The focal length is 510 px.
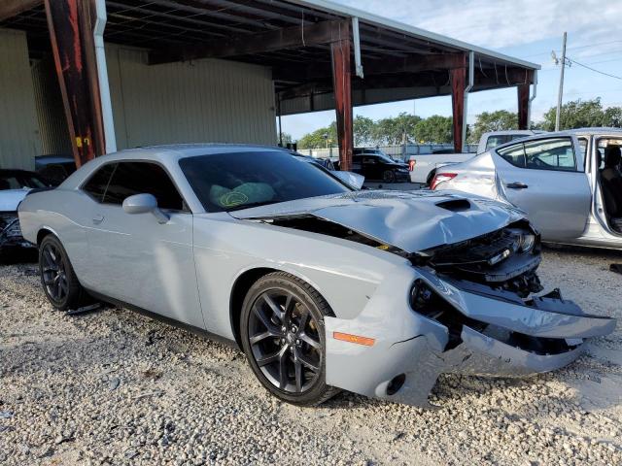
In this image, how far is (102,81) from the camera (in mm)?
9719

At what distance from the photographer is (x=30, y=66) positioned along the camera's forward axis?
17.9 metres

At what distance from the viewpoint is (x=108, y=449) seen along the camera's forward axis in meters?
2.49

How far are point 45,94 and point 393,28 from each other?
13.1m

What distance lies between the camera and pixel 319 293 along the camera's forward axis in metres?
2.62

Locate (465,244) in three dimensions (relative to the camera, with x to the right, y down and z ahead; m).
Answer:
(0.87, 0.06, 2.89)

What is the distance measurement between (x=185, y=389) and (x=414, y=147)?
39.5 metres

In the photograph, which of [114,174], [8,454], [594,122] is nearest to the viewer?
[8,454]

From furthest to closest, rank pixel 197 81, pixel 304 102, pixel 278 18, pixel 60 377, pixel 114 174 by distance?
pixel 304 102 → pixel 197 81 → pixel 278 18 → pixel 114 174 → pixel 60 377

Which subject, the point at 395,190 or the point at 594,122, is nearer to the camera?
the point at 395,190

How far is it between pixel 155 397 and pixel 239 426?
65 cm

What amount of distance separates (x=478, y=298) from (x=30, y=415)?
2513mm

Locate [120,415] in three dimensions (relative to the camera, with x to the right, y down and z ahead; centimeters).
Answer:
(-105, 101, 282)

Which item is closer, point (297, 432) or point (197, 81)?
point (297, 432)

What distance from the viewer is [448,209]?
3156 millimetres

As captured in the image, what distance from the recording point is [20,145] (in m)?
16.0

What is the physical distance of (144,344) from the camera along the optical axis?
3.84 metres

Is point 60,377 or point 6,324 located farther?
point 6,324

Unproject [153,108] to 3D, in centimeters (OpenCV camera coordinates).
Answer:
(-617, -488, 1997)

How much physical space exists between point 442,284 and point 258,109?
74.4 feet

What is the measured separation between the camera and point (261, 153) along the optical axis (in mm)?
4102

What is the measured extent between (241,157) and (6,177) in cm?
598

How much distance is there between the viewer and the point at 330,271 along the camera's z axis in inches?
101
